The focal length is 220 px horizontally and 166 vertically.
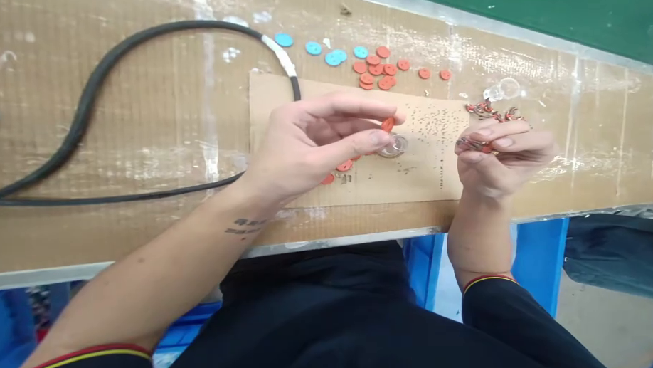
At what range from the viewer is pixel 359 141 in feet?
0.473

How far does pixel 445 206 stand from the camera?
0.998ft

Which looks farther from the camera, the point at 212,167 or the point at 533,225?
the point at 533,225

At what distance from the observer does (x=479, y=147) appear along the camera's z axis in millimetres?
135

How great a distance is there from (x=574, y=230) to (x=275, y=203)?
1.030m

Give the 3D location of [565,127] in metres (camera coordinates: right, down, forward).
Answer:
(0.432, -0.135, 0.311)

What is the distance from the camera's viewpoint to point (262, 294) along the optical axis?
34.4 centimetres

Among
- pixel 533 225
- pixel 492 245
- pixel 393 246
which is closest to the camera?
pixel 492 245

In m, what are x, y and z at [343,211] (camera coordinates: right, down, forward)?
(0.022, 0.046, 0.287)

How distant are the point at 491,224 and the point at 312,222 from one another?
8.46 inches

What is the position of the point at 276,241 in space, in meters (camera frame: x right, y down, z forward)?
(-0.055, 0.087, 0.289)

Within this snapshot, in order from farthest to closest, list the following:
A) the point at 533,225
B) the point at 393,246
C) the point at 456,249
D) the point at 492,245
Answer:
the point at 533,225, the point at 393,246, the point at 456,249, the point at 492,245

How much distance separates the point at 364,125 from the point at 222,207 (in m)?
0.133

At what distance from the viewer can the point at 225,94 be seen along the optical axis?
0.822ft

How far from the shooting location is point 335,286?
343mm

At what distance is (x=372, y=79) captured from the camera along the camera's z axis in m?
0.256

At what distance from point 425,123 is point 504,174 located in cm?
15.8

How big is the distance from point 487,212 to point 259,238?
0.263 meters

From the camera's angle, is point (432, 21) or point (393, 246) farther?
point (393, 246)

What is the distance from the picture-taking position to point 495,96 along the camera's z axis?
26.9 centimetres

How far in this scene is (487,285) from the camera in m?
0.262

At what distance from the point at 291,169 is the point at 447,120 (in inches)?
10.00

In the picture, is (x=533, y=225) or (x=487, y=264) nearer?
(x=487, y=264)
